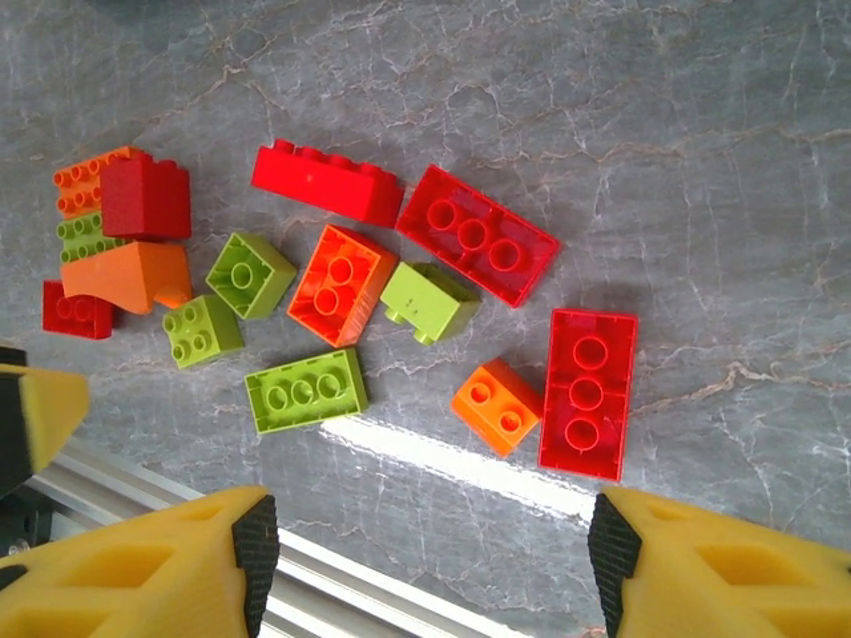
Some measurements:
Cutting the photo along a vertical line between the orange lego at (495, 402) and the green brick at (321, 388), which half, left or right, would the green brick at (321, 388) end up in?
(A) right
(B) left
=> (B)
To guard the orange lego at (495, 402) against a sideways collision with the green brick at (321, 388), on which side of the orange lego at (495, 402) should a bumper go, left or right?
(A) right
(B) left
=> (B)
